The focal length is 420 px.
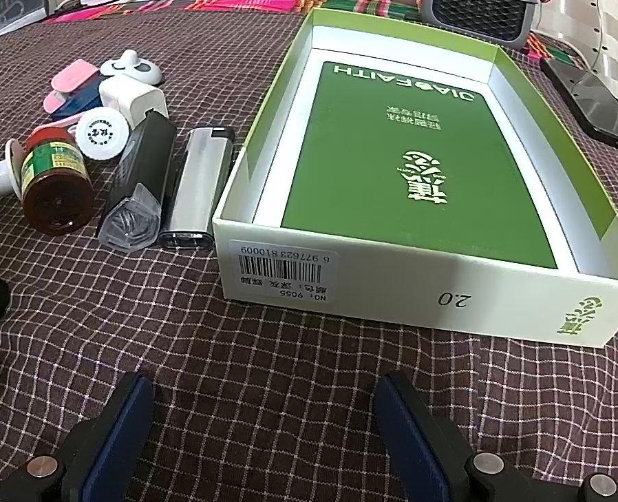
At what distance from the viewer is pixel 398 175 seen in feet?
0.619

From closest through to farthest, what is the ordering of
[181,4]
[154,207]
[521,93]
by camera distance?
[154,207] < [521,93] < [181,4]

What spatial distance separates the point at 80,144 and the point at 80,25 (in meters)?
0.345

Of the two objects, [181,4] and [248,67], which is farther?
[181,4]

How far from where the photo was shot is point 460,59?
0.282m

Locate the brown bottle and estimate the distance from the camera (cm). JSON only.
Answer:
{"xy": [57, 187], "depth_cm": 14.3}

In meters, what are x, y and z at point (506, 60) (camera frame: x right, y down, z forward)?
(0.142, -0.135, 0.255)

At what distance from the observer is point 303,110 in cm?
22.3

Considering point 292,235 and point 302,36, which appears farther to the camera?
point 302,36

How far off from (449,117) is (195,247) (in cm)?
17.3

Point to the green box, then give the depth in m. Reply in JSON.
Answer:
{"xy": [401, 287], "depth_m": 0.121}

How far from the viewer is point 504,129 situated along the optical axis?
238 mm

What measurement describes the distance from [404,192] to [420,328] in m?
0.069

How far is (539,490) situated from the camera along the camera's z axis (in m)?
0.067

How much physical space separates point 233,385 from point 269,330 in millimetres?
22

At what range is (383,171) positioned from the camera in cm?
19.0

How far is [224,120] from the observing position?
0.220 metres

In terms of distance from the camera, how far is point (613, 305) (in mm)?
112

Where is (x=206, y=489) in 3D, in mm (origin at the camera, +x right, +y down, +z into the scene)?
(-25, 62, 95)
